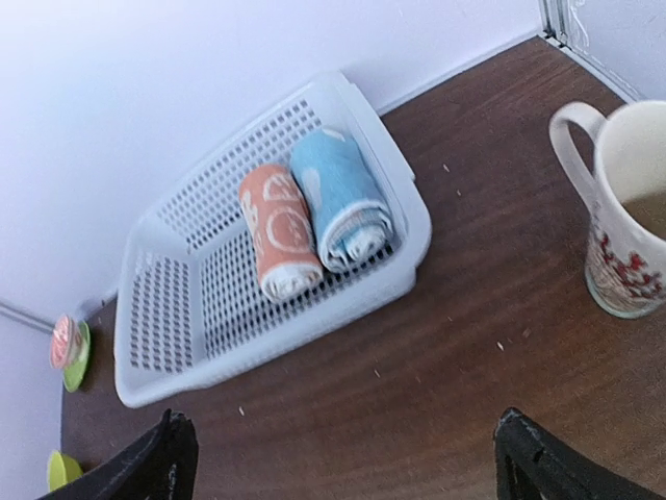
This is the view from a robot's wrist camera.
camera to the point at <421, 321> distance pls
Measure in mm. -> 292 millimetres
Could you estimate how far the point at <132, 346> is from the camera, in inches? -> 13.1 inches
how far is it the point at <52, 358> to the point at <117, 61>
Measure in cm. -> 60.6 centimetres
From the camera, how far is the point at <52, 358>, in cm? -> 54.2 centimetres
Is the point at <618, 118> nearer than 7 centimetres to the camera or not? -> no
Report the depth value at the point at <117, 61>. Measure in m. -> 0.312 metres
